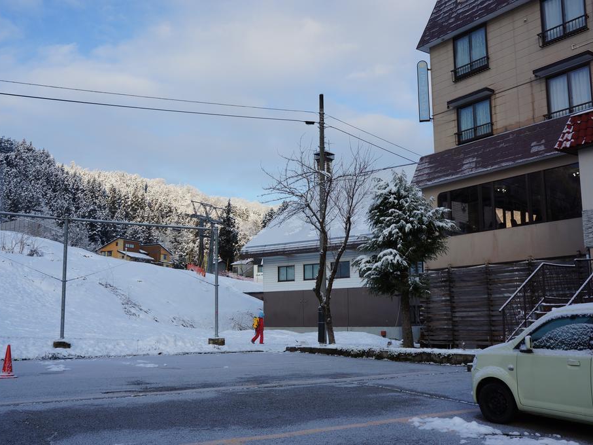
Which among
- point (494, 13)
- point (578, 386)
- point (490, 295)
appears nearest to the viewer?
point (578, 386)

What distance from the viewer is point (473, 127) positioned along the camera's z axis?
21.8 m

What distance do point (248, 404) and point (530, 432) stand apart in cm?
418

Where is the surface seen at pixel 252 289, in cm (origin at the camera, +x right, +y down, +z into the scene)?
(-498, 753, 6093)

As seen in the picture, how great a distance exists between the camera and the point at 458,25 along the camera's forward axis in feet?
73.2

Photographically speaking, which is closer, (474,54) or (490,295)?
(490,295)

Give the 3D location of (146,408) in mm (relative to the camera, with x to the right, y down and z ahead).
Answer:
(-2273, 2814, 8231)

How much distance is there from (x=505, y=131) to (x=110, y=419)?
17.7 m

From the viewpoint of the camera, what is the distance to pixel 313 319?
107 feet

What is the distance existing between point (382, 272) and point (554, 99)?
866 cm

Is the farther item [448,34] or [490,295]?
[448,34]

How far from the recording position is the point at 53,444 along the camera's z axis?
6054mm

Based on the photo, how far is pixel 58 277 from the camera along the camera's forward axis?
37.2 m

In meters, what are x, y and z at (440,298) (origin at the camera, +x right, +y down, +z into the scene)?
(5.16, 2.71, 19.35)

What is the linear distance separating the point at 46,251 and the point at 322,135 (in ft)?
102

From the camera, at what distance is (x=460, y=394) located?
9480 mm

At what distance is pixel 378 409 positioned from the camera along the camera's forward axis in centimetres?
815

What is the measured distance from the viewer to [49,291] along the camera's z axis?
33.9 m

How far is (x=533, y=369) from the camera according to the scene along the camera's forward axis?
675 centimetres

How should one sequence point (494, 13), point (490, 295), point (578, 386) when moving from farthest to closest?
point (494, 13) > point (490, 295) > point (578, 386)

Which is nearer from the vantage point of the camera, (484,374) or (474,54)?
(484,374)

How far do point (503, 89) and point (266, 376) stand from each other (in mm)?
14714

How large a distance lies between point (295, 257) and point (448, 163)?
14.4 metres
